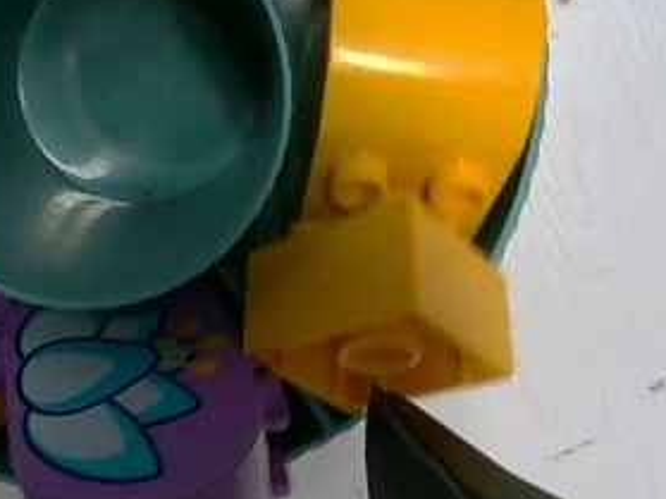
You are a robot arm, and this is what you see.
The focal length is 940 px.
Q1. Work out how far the spot at <395, 8> is from the camera's viewpoint. In centimeters, please. Format: JSON
A1. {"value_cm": 14.2}

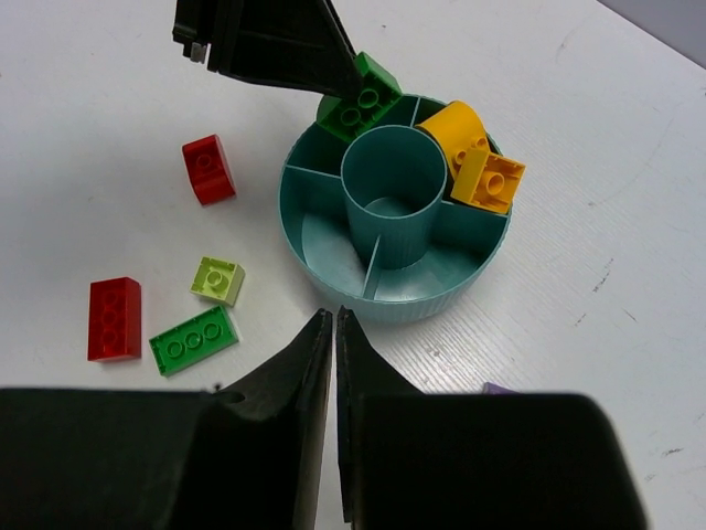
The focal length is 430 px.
Q2. Work out how far the spot at <293, 300> is from the camera's viewpoint. In centimeters, please. Format: JSON
A2. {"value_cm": 35.5}

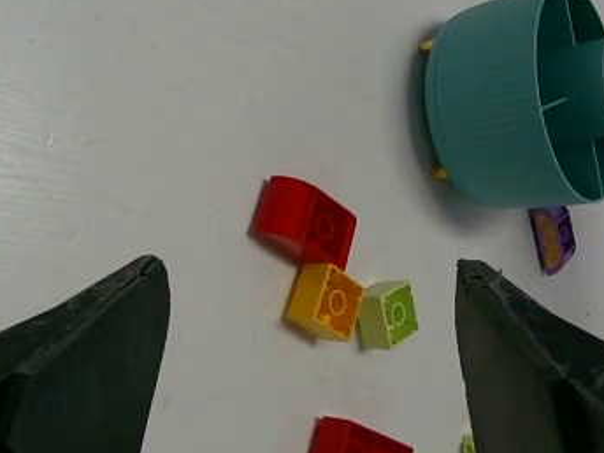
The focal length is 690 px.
Q3. Work out how far the spot at <589, 425> is from the camera's viewpoint. In centimeters, please. Format: JSON
A3. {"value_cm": 7.0}

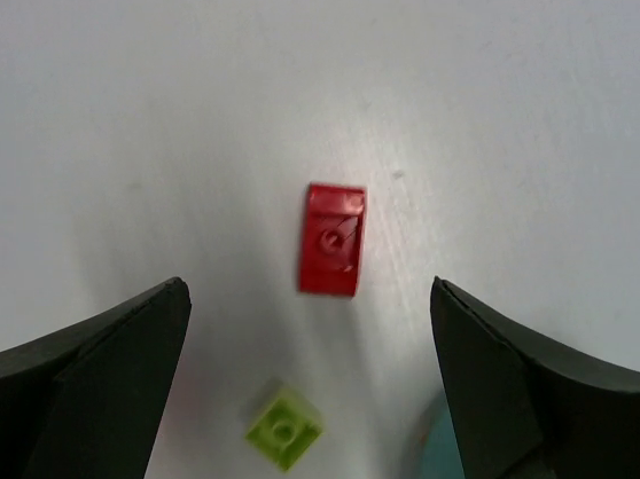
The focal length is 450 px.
Q4. Work out how far the spot at <8, 143> is from the camera's viewpoint. In centimeters, please. Format: JSON
A4. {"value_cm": 25.8}

